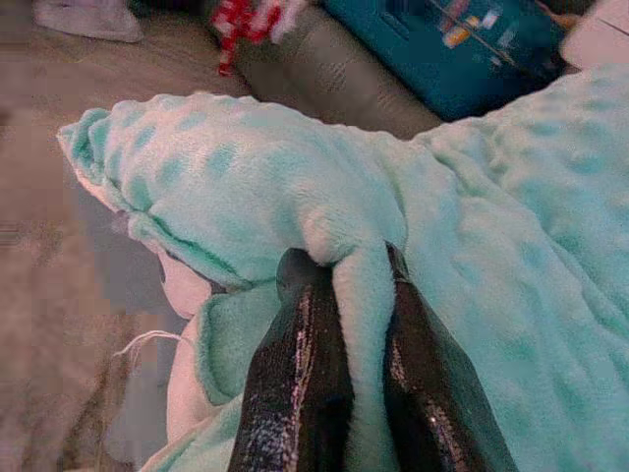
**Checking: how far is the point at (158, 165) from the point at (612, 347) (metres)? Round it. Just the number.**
0.14

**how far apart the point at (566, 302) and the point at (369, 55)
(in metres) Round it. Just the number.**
1.02

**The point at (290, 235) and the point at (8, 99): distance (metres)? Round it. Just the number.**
1.33

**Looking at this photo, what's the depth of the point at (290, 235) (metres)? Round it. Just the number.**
0.09

